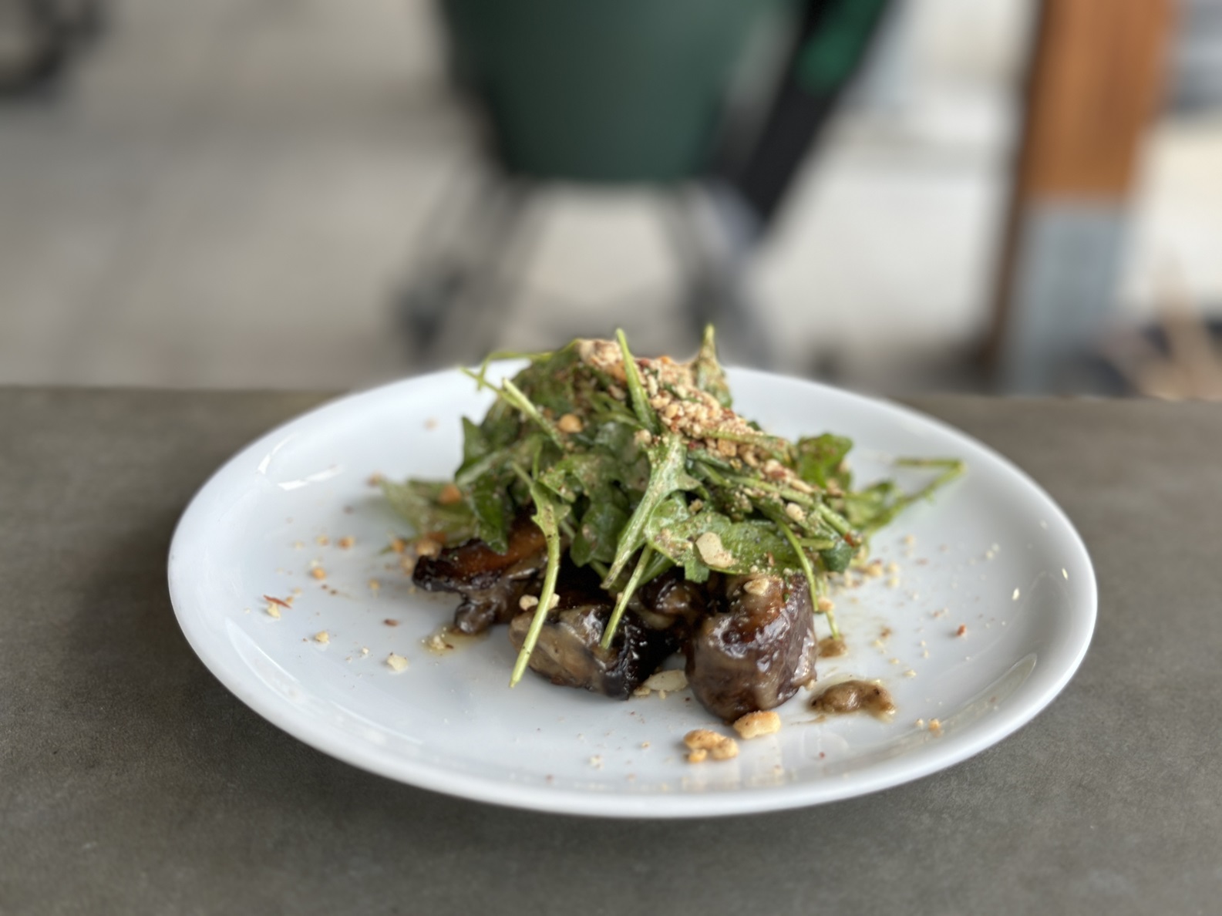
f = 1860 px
Measured across, the roasted mushroom at (753, 646) comes to 3.3 cm.
Along its longest axis, the leafy greens pile measures 16.7 cm.
